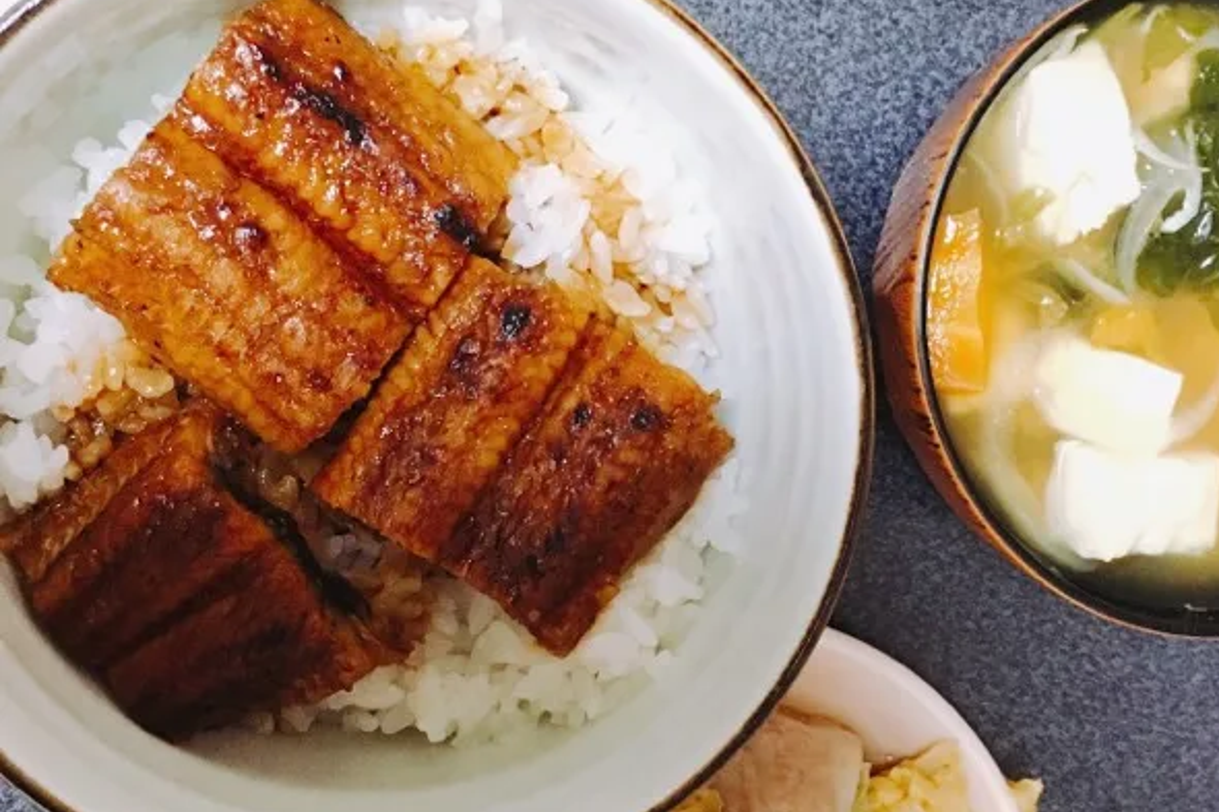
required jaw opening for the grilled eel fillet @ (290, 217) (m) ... 0.059
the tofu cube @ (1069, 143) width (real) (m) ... 0.023
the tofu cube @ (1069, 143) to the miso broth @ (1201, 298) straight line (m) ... 0.036
